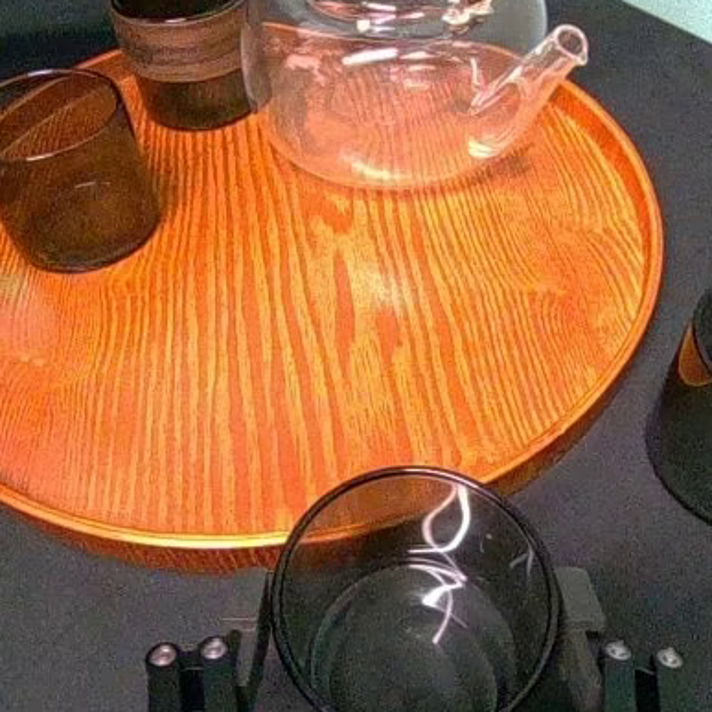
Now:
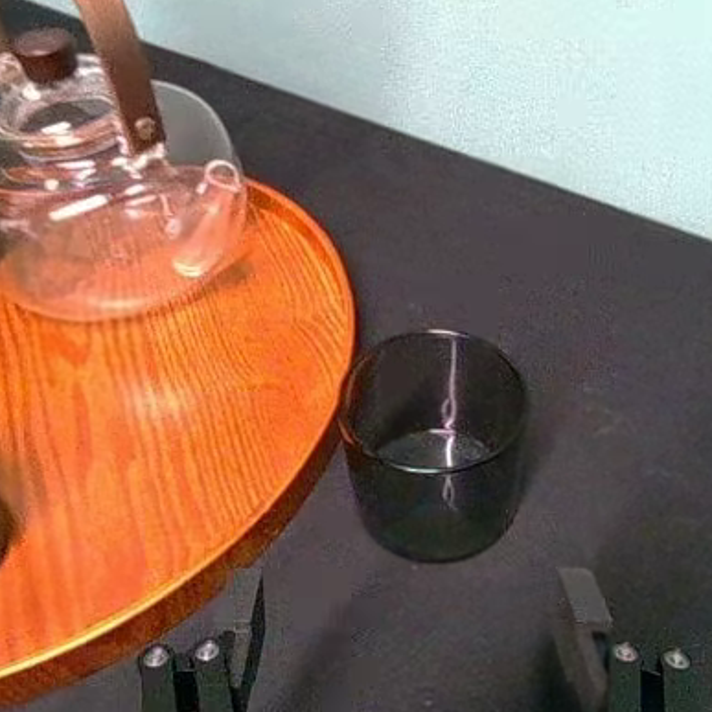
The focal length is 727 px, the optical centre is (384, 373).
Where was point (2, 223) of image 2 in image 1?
[291, 59]
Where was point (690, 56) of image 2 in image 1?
out of view
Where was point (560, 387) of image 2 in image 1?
out of view
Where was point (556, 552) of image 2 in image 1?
out of view
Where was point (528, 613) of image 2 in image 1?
out of view
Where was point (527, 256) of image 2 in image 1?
out of view
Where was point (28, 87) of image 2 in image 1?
out of view
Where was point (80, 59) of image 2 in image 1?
out of view
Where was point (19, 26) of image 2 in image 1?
out of view
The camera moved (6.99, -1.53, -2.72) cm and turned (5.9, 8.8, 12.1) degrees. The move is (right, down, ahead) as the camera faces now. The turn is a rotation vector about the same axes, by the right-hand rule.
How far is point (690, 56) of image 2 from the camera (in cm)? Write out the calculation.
Same point in image 1: out of view, so can't triangulate
Depth ≈ 34.4 cm
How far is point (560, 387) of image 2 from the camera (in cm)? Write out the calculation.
Same point in image 1: out of view, so can't triangulate
Depth ≈ 32.3 cm
